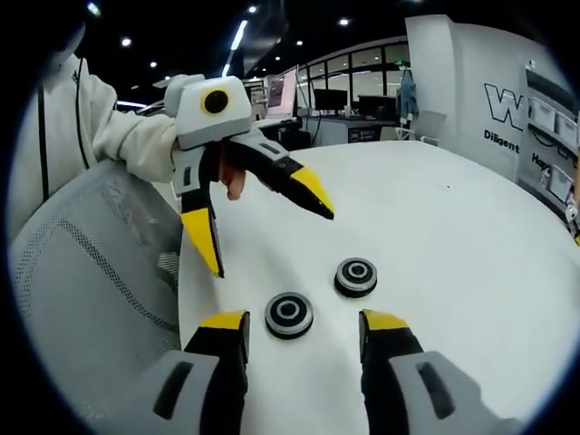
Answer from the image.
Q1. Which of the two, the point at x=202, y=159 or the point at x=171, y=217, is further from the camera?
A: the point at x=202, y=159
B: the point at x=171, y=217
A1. B

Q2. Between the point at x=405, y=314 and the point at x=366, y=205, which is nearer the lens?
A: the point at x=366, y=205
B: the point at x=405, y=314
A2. B

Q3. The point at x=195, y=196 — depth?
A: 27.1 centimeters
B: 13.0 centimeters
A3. B

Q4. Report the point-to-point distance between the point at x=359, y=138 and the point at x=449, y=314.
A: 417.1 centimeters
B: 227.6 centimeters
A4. B

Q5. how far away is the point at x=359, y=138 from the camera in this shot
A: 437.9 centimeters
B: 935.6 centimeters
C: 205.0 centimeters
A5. C

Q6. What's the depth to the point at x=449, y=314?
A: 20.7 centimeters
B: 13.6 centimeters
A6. B

